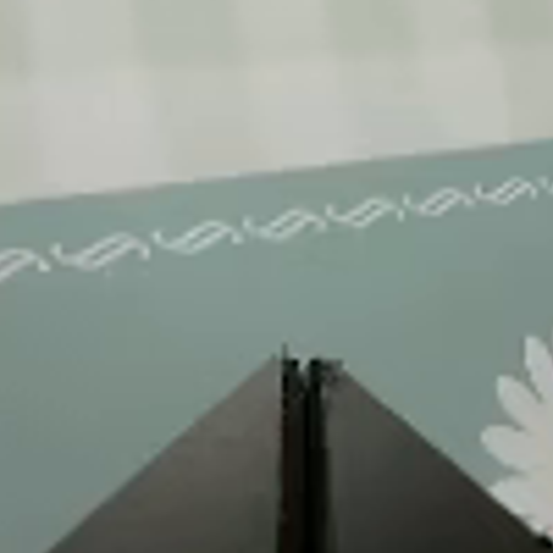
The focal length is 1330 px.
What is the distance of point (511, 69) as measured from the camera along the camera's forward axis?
1.724ft

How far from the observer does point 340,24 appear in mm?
484

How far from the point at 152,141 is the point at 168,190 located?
0.02 metres

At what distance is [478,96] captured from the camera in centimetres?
51.3

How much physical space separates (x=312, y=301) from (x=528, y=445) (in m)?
0.10

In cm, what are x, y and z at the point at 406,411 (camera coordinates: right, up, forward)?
(4.6, -4.8, 47.0)

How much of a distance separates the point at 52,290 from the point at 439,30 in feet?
0.63

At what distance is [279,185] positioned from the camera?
458 millimetres

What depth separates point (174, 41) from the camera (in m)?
0.44

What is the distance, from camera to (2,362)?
396mm

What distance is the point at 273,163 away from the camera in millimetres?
458

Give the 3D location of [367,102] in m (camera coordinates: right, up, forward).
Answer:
(0.033, 0.064, 0.484)

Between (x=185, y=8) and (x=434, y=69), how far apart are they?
0.351 ft

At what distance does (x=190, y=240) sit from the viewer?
436mm

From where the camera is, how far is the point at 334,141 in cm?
47.3

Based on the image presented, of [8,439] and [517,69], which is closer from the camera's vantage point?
[8,439]

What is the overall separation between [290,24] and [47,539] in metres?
0.20

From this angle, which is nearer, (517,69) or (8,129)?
(8,129)

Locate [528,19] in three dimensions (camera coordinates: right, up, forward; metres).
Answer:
(0.103, 0.105, 0.535)

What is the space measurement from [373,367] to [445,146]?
93 millimetres
